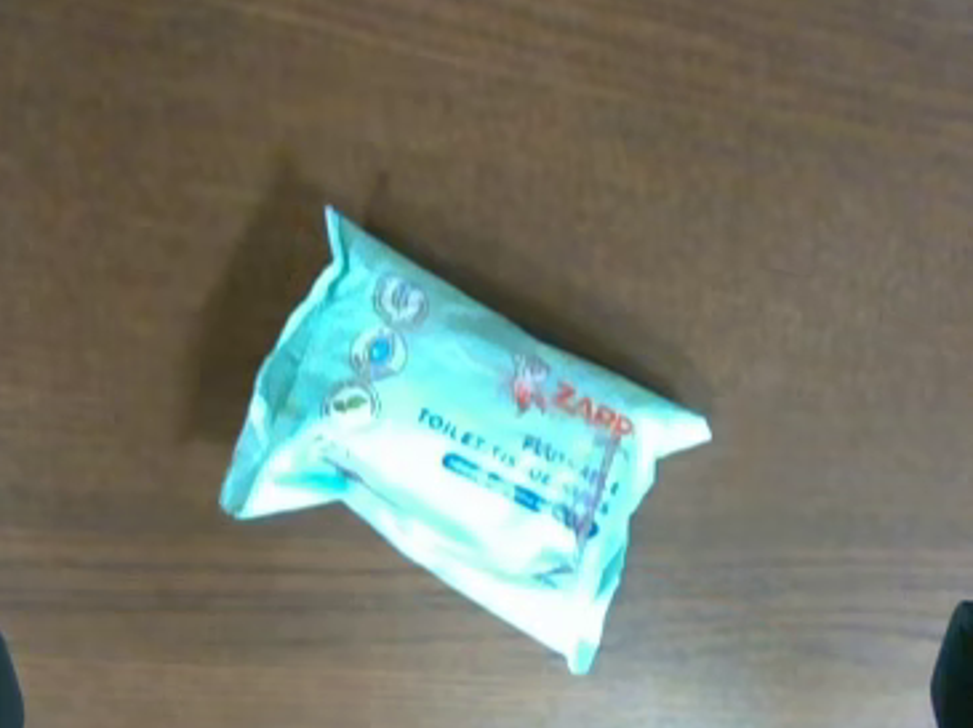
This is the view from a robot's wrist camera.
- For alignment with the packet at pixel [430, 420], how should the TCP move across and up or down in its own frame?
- The gripper should go 0.6 cm to the left and 3.6 cm down.
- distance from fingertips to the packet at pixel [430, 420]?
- I'd put it at 12.5 cm.
